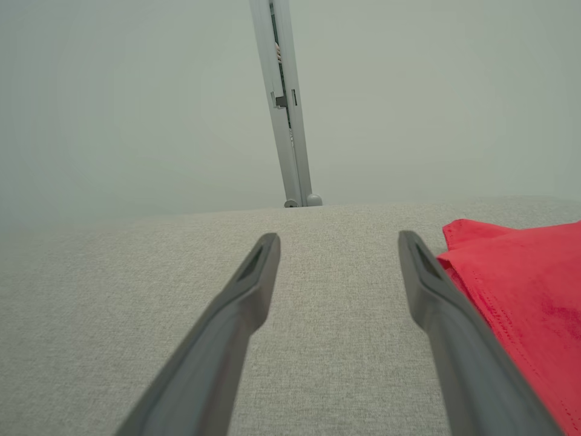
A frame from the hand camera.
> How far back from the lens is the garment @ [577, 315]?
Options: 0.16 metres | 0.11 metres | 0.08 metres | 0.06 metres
0.16 metres
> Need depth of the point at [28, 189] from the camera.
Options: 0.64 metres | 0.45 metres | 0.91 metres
0.91 metres
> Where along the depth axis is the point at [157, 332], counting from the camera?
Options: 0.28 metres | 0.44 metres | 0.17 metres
0.28 metres
